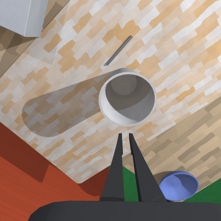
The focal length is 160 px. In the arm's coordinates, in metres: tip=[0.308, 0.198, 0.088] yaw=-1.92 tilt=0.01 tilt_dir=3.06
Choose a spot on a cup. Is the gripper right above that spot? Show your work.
Cup: at (127, 98)
Where the gripper would land: (120, 92)
Error right in the image ≈ 0.013 m
Error up in the image ≈ -0.006 m
Image right, in the arm's axes = (cos(yaw), sin(yaw)) = (cos(-1.92), sin(-1.92)) = (-0.342, -0.940)
Image up, in the arm's axes = (-sin(yaw), cos(yaw)) = (0.940, -0.342)
Move = error right * image right + error up * image up = 0.013 * (-0.342, -0.940) + (-0.006) * (0.940, -0.342) = (-0.010, -0.010) m
Target = tip + move = (0.308, 0.198) + (-0.010, -0.010) = (0.298, 0.188) m
Distance to move = sqrt((-0.010)^2 + (-0.010)^2) = 0.014 m
Lined up (within 0.02 m)? 0.014 < 0.02, so yes
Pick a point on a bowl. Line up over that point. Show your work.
Bowl: at (178, 186)
Where the gripper would land: (120, 92)
Error right in the image ≈ 0.159 m
Error up in the image ≈ -0.265 m
Image right, in the arm's axes = (cos(yaw), sin(yaw)) = (cos(-1.92), sin(-1.92)) = (-0.342, -0.940)
Image up, in the arm's axes = (-sin(yaw), cos(yaw)) = (0.940, -0.342)
Move = error right * image right + error up * image up = 0.159 * (-0.342, -0.940) + (-0.265) * (0.940, -0.342) = (-0.303, -0.059) m
Target = tip + move = (0.308, 0.198) + (-0.303, -0.059) = (0.005, 0.139) m
Distance to move = sqrt((-0.303)^2 + (-0.059)^2) = 0.309 m
Lined up to begin with (within 0.02 m)? 0.309 >= 0.02, so no
